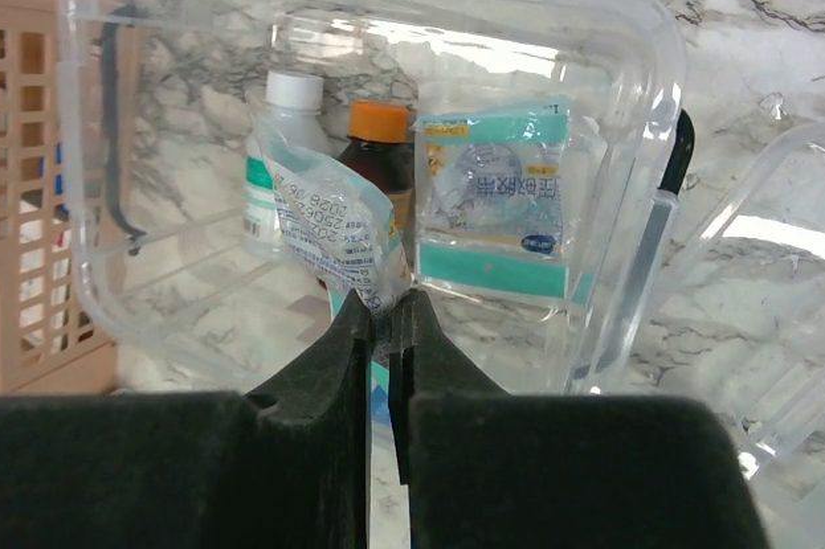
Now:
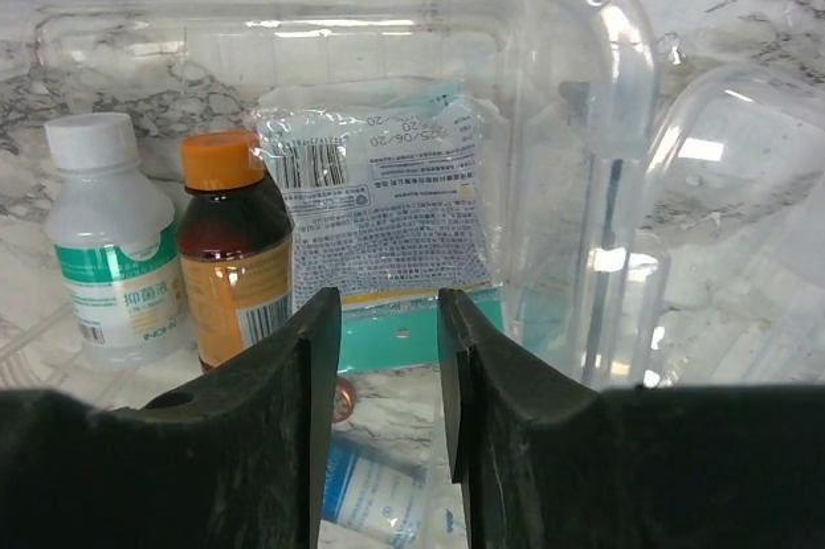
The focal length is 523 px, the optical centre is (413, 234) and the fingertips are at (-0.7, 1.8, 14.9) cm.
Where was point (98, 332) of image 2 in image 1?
[257, 227]
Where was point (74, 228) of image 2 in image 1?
[265, 146]
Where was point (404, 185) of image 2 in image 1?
[511, 168]
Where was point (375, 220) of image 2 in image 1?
[483, 189]
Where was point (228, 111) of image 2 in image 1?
[404, 96]
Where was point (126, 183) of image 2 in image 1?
[307, 124]
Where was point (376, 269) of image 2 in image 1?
[477, 221]
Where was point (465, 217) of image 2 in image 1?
[553, 202]
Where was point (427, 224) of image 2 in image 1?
[520, 201]
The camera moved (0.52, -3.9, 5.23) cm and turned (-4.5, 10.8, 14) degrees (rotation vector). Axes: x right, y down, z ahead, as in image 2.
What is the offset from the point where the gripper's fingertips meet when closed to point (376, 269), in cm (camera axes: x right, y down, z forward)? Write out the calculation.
In image 1: (477, 221)
Lens distortion: small
With the camera's turn undone = (477, 221) rotated by (4.5, -10.8, -14) degrees = (369, 177)
Parallax in y = 177 − 269 = -92 px
Pixels from centre = 177 − 234 = -57 px
Depth = (focal length × move down − pixels from centre × move ahead) ÷ parallax = (523 × (-3.9) − (-57) × 5.23) ÷ (-92) = (-2039.7 − (-298.11)) ÷ (-92) = -1741.59 ÷ (-92) = 18.9 cm
Right of the camera = (x − centre x) × depth ÷ focal length = (376 − 413) × 18.9 ÷ 523 = -1.3 cm
Down from the camera = (y − centre y) × depth ÷ focal length = (269 − 234) × 18.9 ÷ 523 = 1.3 cm
Offset = (right, down, depth) − fingertips = (-1.3, 1.3, 18.9) − (-0.7, 1.8, 14.9) = (-0.6, -0.5, 4.0) cm
Would the fingertips close on that exact spot? no
